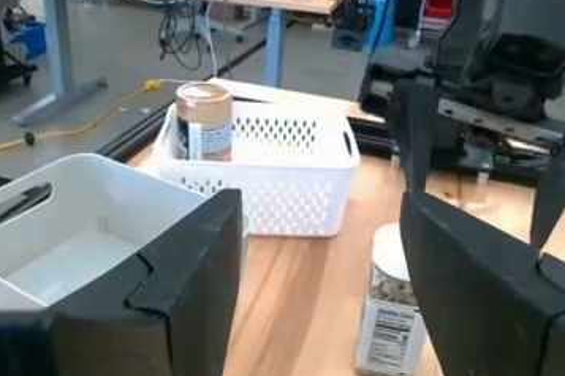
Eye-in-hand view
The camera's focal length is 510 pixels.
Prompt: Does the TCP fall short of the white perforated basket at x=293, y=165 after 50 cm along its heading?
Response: No

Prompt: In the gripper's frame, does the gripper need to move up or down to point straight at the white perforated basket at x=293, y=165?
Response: The gripper should go down.

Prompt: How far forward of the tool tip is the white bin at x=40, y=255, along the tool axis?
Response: Roughly 28.4 cm ahead of the tips.

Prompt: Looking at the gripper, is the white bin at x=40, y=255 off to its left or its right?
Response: The white bin at x=40, y=255? left.

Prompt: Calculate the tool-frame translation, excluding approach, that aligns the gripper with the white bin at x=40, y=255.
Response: It's 21.9 cm to the left and 20.2 cm down.

